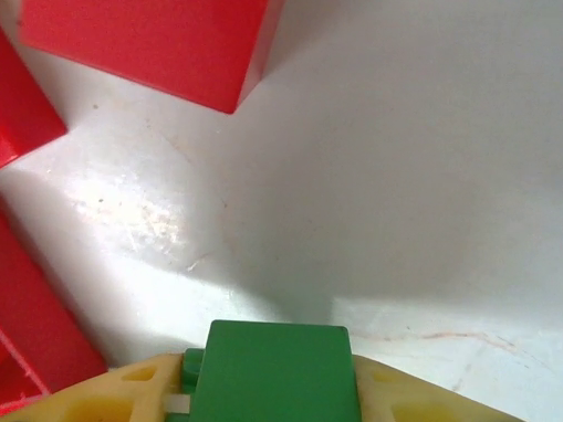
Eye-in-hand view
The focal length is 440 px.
Operator: What's the depth of pixel column 478, row 252 in this frame (cm)?
Robot: Roughly 10.1 cm from the viewpoint.
Operator: Is it pixel column 490, row 188 or pixel column 117, row 307 that's closer to the camera?
Robot: Pixel column 490, row 188 sits closer.
Operator: Pixel column 479, row 313 — depth (cm)?
Robot: Somewhere near 10.8 cm.
Operator: Estimate depth: pixel column 452, row 238. Give it in cm.
Robot: Maybe 10.0 cm.
Operator: distance camera pixel column 118, row 397
Give it in cm.
Robot: It's roughly 7.0 cm from the lens.
Operator: For this image, determine the depth of pixel column 240, row 421. Give it in cm.
Robot: 7.1 cm.
